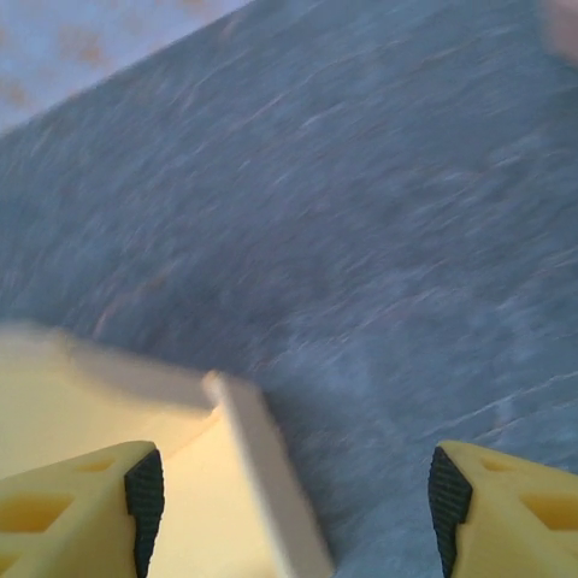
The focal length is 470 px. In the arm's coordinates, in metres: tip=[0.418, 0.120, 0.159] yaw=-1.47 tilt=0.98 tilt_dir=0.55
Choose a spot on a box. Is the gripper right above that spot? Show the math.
Box: at (24, 397)
Going straight down, the gripper lands at: (471, 472)
Gap right in the picture: about -0.134 m
Gap up in the picture: about 0.026 m
Picture right, in the arm's axes = (cos(yaw), sin(yaw)) = (cos(-1.47), sin(-1.47)) = (0.101, -0.995)
Picture up, in the arm's axes = (-sin(yaw), cos(yaw)) = (0.995, 0.101)
Move = gap right * picture right + gap up * picture up = -0.134 * (0.101, -0.995) + 0.026 * (0.995, 0.101) = (0.012, 0.136) m
Target = tip + move = (0.418, 0.120) + (0.012, 0.136) = (0.430, 0.256) m
Length of the move = sqrt(0.012^2 + 0.136^2) = 0.137 m
Lined up (within 0.02 m)? 0.137 >= 0.02, so no
